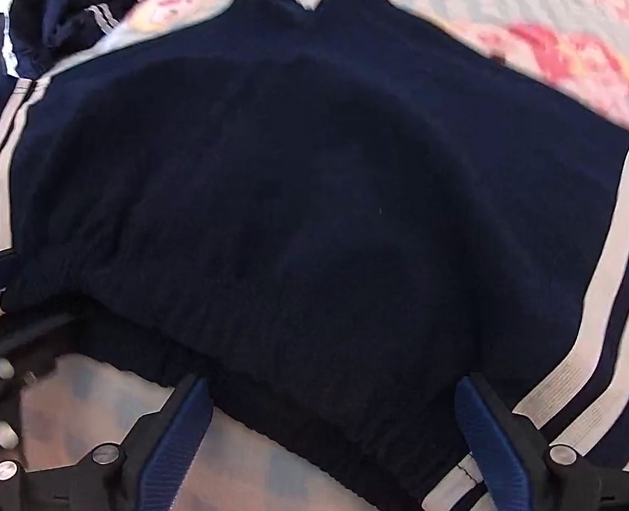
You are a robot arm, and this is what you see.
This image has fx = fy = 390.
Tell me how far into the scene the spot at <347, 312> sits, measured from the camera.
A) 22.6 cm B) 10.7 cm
B)
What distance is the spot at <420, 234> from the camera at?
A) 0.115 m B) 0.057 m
A)
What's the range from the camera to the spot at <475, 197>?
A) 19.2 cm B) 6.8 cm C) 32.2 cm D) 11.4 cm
D)
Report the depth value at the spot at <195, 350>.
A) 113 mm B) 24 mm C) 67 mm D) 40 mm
A)
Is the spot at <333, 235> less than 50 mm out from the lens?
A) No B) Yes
A)
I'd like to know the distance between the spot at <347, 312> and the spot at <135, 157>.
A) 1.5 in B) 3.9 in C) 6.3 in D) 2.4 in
B)
